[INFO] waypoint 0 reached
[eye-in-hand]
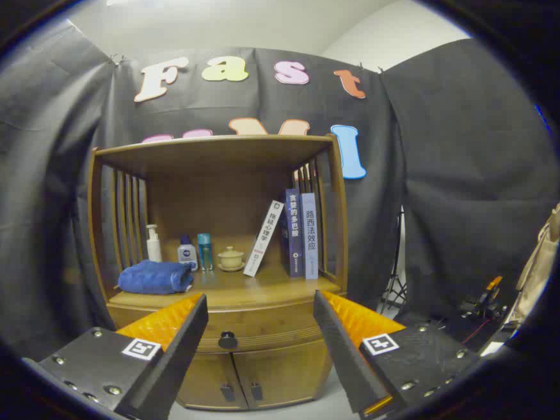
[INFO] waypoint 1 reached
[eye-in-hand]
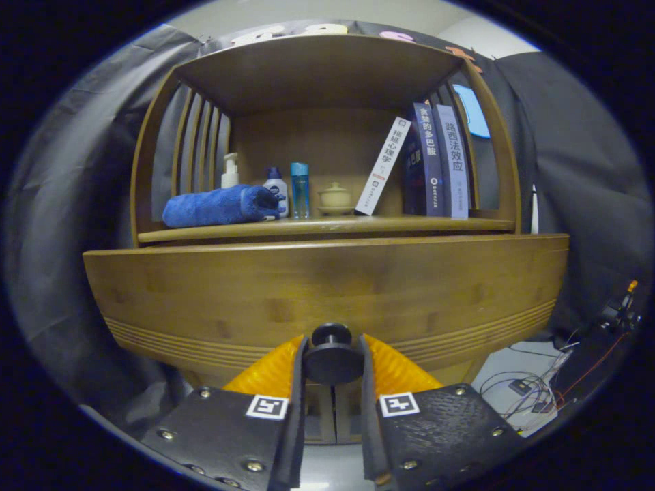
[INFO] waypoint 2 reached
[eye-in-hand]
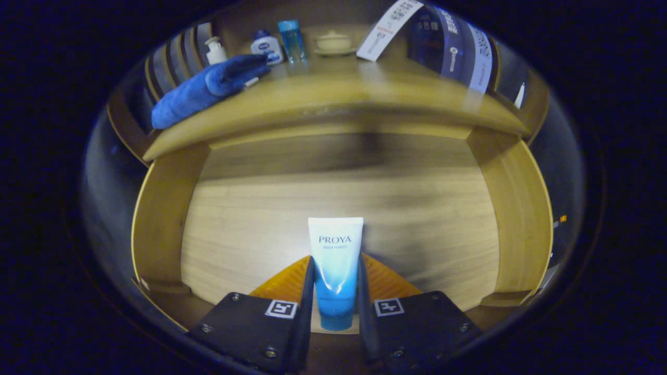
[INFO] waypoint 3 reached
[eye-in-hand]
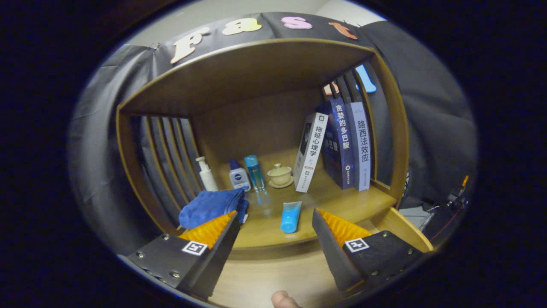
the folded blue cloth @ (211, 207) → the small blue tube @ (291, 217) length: 178 millimetres
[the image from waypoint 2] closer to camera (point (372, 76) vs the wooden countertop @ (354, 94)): the wooden countertop @ (354, 94)
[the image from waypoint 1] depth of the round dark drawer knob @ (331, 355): 108 millimetres
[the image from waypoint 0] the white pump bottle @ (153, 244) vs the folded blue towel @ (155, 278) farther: the white pump bottle
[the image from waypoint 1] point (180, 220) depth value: 281 millimetres
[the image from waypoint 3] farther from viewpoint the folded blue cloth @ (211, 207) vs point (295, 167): point (295, 167)
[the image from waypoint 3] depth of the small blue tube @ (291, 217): 248 millimetres
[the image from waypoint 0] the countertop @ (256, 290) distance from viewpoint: 455 millimetres
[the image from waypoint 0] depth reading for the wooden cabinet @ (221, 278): 547 millimetres
